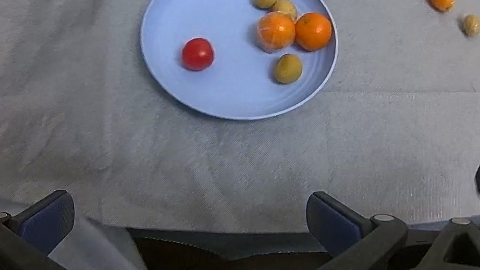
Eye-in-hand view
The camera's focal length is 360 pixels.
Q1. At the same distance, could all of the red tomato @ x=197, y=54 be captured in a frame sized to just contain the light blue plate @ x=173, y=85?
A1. Yes.

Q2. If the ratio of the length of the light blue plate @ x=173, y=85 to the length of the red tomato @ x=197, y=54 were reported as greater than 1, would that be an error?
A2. No.

